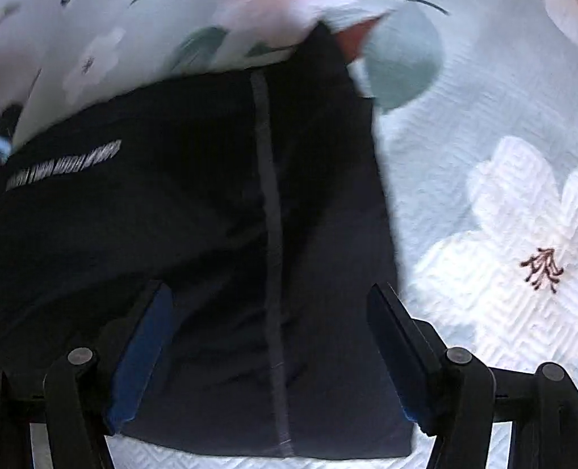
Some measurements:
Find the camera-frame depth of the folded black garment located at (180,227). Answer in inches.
9.2 inches

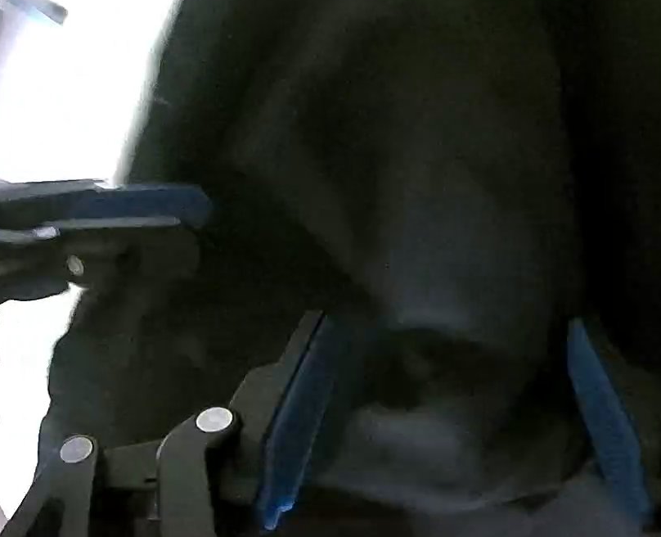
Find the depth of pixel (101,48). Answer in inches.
19.9 inches

